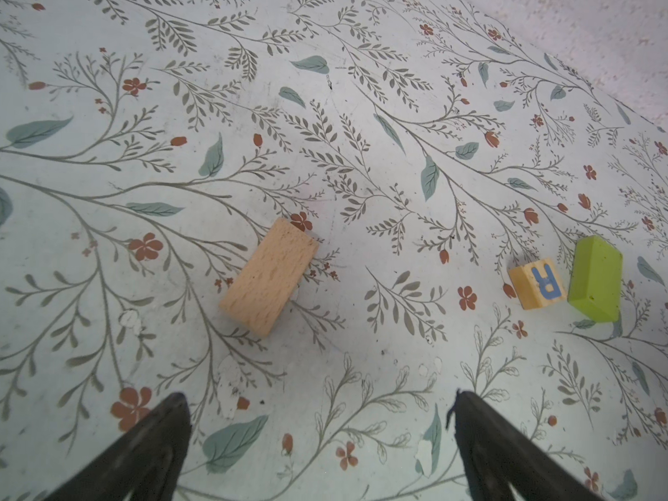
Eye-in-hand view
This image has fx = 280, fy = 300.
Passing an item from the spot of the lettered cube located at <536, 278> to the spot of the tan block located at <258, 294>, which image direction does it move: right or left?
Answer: Left.
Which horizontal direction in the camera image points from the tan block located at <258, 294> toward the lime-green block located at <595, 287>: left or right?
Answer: Right.
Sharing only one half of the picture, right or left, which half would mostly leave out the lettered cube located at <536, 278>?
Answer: Left.
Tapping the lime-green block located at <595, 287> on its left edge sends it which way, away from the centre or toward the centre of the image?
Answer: Away from the centre.
